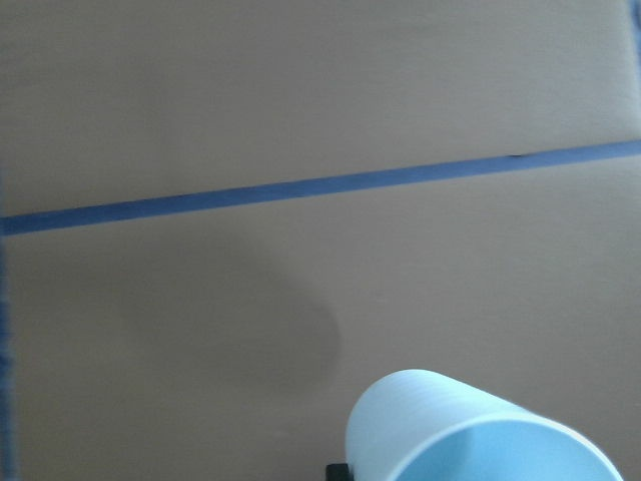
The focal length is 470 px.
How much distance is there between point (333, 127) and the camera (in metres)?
0.275

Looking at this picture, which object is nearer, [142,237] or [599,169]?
[142,237]

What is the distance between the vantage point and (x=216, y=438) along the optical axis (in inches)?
10.34

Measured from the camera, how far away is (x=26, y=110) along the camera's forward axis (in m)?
0.260

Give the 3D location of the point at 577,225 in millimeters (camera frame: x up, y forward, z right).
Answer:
(11, 295, 162)

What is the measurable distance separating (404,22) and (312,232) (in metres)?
0.146

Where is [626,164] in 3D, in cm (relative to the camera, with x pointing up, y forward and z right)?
(5.2, 30.9, 20.3)

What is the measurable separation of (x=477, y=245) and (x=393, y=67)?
119 millimetres

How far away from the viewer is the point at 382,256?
0.900 feet

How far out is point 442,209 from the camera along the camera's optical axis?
27.9cm

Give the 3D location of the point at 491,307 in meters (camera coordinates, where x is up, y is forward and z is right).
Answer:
(-0.039, 0.283, 0.104)

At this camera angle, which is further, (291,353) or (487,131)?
(487,131)

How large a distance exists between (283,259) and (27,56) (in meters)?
0.184

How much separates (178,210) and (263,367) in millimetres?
102

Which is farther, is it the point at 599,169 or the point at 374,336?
the point at 599,169

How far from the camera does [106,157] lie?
0.264 meters

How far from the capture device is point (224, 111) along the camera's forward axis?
0.273m

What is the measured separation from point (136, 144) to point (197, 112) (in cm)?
3.9

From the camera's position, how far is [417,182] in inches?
11.28

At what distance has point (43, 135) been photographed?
0.855ft

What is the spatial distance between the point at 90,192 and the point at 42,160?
1.23 inches
